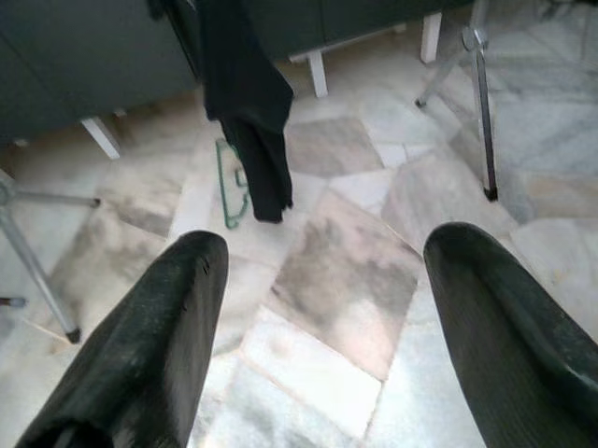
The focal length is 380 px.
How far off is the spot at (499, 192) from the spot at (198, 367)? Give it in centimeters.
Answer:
95.6cm
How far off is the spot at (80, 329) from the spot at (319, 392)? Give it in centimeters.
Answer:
57.8cm
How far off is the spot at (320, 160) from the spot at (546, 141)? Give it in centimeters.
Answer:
57.8cm
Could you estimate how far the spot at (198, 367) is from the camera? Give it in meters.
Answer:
0.077m
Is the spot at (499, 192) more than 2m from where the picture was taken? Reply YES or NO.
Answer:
NO
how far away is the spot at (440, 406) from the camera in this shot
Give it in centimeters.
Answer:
65.7cm
